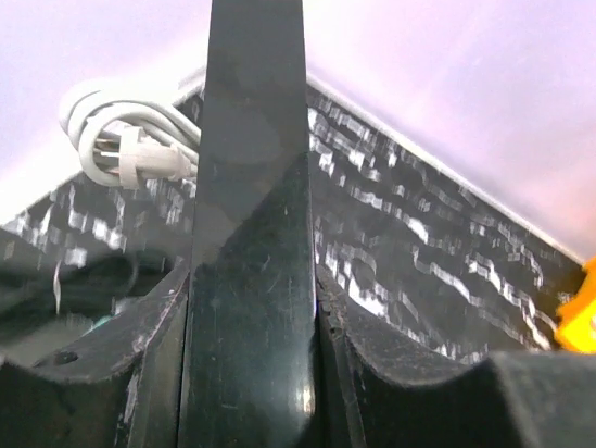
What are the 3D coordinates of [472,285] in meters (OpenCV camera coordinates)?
(0.182, 0.064, 0.509)

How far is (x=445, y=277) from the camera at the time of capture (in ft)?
1.647

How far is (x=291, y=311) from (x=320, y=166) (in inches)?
17.28

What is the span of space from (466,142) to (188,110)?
0.354 metres

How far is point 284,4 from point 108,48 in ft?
1.021

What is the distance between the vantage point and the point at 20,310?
1.081ft

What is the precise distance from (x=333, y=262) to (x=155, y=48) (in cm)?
28.2

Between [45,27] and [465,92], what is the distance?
46.1 cm

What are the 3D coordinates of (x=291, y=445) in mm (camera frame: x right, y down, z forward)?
(-1, 44, 93)

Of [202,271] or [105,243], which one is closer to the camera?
[202,271]

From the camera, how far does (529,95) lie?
0.542 metres

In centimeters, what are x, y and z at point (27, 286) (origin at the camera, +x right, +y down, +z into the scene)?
(-20.4, 4.7, 33.9)

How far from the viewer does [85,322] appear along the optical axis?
1.170ft

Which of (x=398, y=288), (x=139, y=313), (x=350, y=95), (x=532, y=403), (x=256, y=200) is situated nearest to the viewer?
(x=532, y=403)

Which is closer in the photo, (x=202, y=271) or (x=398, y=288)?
(x=202, y=271)

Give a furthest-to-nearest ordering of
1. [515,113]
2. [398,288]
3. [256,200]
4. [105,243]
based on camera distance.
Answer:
[515,113]
[398,288]
[105,243]
[256,200]

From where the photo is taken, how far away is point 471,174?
2.047 feet

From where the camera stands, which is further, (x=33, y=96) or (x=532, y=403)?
(x=33, y=96)

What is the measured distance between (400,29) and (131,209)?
15.15 inches

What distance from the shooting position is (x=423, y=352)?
0.081m

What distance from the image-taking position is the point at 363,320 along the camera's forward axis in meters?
0.098

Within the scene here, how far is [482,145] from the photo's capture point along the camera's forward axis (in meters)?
0.608

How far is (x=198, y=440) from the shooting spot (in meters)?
0.092
